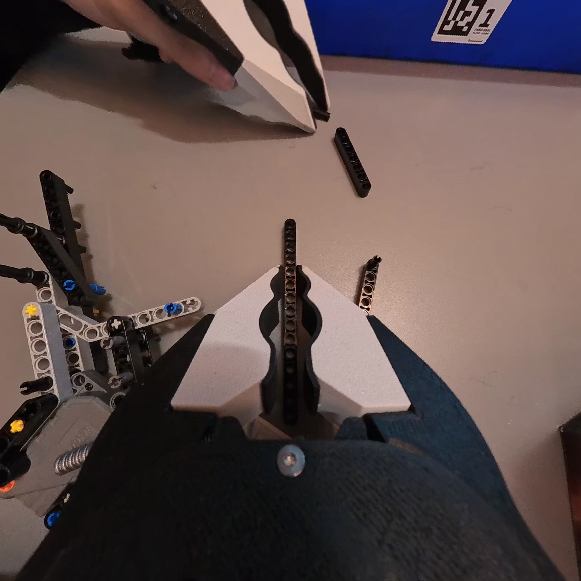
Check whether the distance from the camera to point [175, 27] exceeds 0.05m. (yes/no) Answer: yes
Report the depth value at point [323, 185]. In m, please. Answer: From the look of it, point [323, 185] is 0.172m from the camera.
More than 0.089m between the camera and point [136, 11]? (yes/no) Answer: yes
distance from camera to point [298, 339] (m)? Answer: Measured from the camera, point [298, 339] is 0.144m away.
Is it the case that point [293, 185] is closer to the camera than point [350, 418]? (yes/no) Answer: no
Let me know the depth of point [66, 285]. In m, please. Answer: The camera sees point [66, 285] at a depth of 0.117m.
